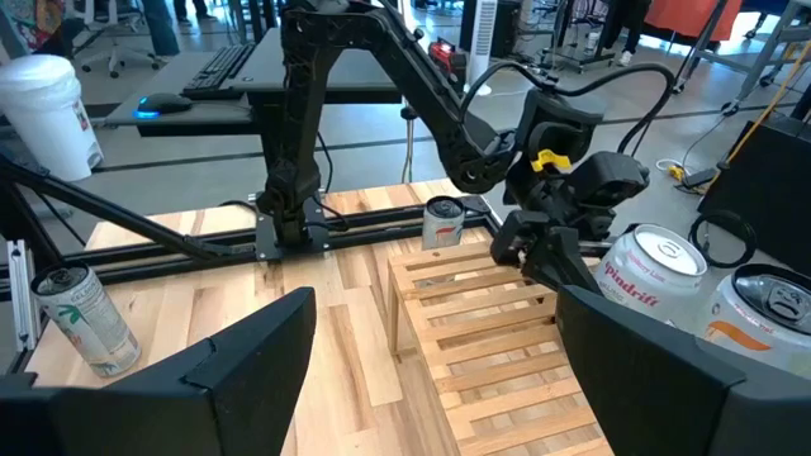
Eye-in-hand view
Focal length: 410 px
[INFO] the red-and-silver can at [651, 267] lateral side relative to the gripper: right
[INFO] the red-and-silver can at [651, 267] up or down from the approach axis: down
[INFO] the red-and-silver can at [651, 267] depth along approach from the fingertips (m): 0.166
